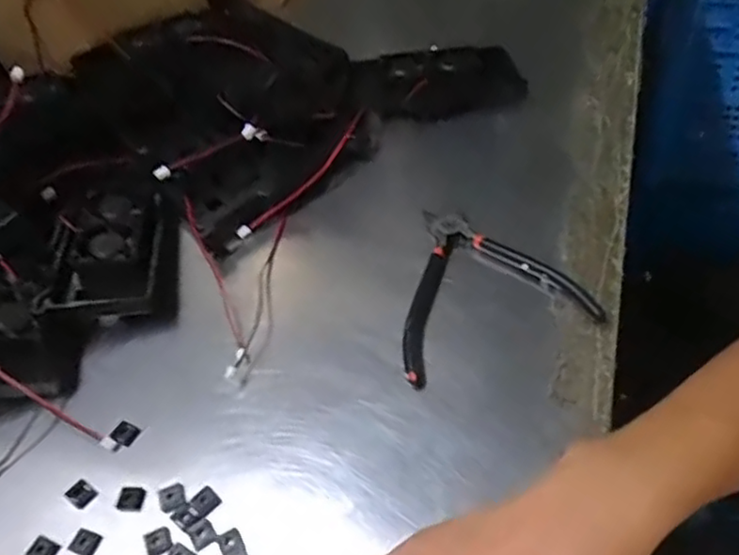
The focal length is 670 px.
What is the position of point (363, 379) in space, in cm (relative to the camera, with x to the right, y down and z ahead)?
(-0.3, 6.5, 41.8)

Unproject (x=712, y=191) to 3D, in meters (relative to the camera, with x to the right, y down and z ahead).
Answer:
(0.612, -0.155, 1.140)

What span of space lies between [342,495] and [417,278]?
157 millimetres

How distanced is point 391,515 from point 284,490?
65 mm

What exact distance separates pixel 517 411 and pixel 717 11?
2.888ft

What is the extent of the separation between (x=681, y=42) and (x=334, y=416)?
3.096ft

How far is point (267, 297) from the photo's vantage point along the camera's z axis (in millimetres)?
479

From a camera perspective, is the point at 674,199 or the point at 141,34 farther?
the point at 674,199

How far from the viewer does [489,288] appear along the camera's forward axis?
44.7 cm

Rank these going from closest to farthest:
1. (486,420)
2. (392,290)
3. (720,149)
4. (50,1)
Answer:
1. (486,420)
2. (392,290)
3. (50,1)
4. (720,149)

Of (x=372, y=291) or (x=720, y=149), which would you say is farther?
(x=720, y=149)

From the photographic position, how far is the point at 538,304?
43.7 centimetres

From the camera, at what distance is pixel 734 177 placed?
3.663 feet

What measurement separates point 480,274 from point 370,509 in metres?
0.178

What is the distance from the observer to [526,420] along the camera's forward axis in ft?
1.251

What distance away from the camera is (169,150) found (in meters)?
0.531

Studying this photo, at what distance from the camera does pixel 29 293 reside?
0.463 meters

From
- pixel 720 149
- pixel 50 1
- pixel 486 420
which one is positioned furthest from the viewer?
pixel 720 149

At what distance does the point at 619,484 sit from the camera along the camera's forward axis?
246mm

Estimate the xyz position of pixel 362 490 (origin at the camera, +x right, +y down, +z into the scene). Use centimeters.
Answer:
(-0.4, 12.2, 37.3)

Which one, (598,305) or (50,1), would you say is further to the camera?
(50,1)

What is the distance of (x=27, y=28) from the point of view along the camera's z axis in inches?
22.63

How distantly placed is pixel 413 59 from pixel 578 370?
1.037 ft
